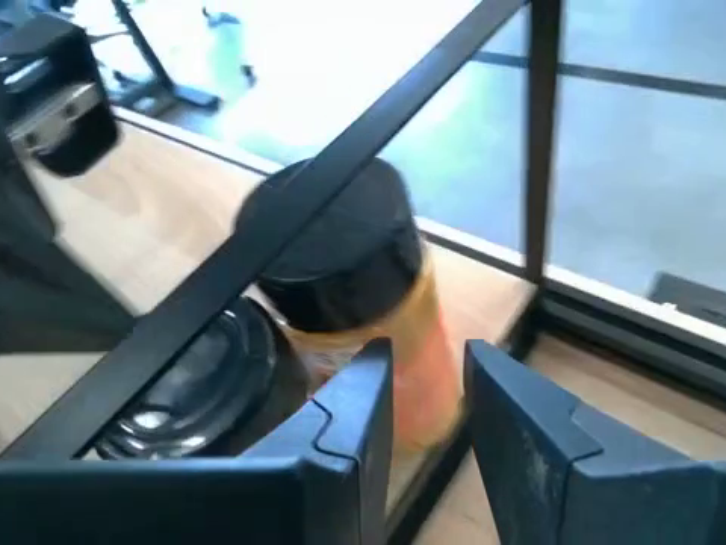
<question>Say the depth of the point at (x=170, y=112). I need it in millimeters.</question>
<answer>2211</answer>
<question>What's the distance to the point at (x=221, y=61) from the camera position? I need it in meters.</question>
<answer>2.442</answer>
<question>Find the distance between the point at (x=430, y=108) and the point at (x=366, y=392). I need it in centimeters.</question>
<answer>185.9</answer>
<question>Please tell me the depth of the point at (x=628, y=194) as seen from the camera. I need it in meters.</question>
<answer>1.294</answer>
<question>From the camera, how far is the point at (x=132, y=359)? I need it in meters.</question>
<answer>0.072</answer>
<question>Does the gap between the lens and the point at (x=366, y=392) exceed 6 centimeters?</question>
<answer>Yes.</answer>
